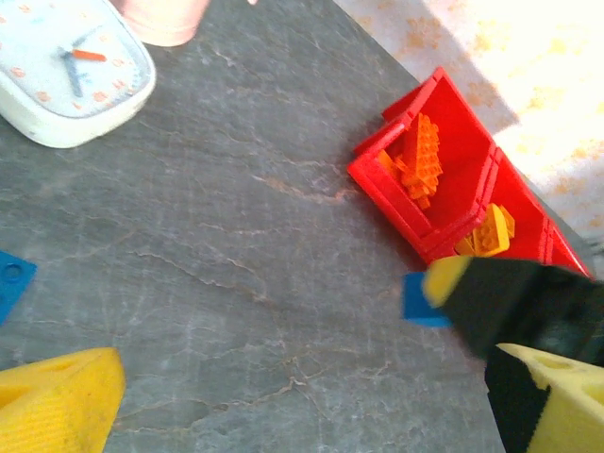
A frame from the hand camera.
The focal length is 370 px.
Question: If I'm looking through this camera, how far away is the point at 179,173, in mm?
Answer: Approximately 279 mm.

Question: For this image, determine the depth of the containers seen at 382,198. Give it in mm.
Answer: I'd estimate 360 mm.

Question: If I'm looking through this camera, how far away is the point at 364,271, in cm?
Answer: Roughly 36.0 cm from the viewpoint.

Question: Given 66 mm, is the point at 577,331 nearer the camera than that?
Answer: No

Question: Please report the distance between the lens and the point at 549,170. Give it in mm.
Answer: Maybe 679 mm.

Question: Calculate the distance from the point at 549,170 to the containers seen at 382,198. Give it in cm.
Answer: ~50.5 cm

